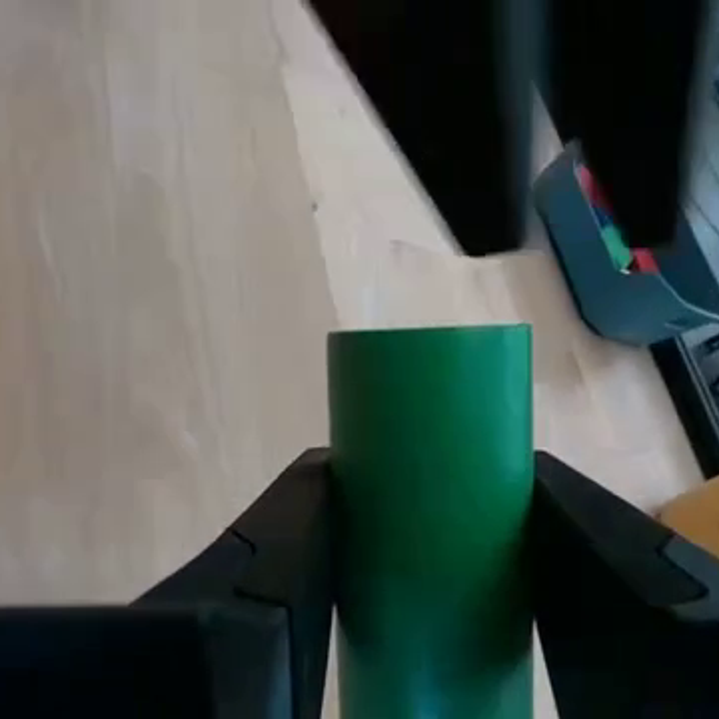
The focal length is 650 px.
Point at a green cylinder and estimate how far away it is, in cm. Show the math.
Location: (430, 386)
Edge pixels: (340, 526), (523, 521)
Size in the image = sqrt((523 - 340)^2 + (526 - 521)^2) = 183 px
Real size ≈ 2.5 cm
Depth = focal length * real size / size in the image = 650 * 2.5 / 183 = 8.9 cm
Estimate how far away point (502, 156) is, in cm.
8.9
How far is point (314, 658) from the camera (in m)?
0.083
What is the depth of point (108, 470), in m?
0.189
